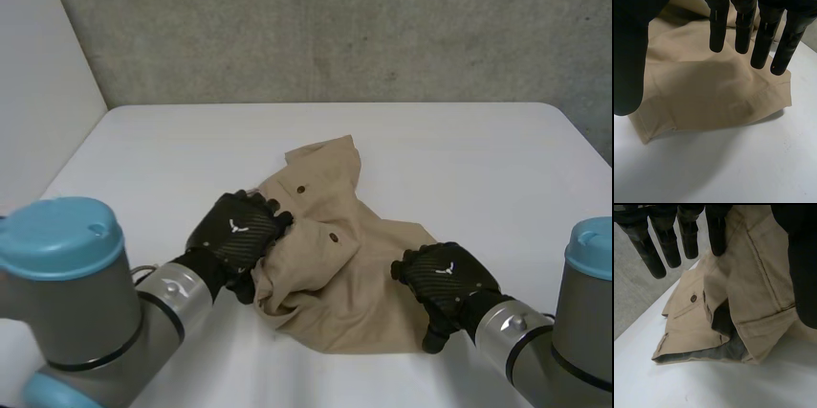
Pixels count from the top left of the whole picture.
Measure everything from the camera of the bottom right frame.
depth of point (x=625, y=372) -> 41.6cm
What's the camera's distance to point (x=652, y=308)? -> 65.1cm
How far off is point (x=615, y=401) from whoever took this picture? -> 35.2cm
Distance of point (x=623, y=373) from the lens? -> 41.4cm
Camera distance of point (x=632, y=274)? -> 64.2cm
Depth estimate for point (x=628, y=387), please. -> 36.6cm
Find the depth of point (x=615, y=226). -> 60.2cm
